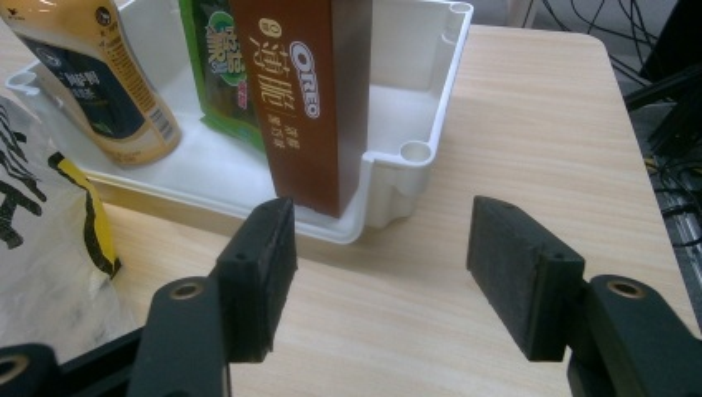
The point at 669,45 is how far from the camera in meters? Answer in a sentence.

The camera sees the point at 669,45 at a depth of 1.051 metres.

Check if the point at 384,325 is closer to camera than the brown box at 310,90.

no

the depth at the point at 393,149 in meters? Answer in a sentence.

From the lens, the point at 393,149 is about 0.303 metres away.

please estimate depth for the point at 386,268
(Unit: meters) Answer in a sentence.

Looking through the camera, the point at 386,268 is about 0.234 metres away.

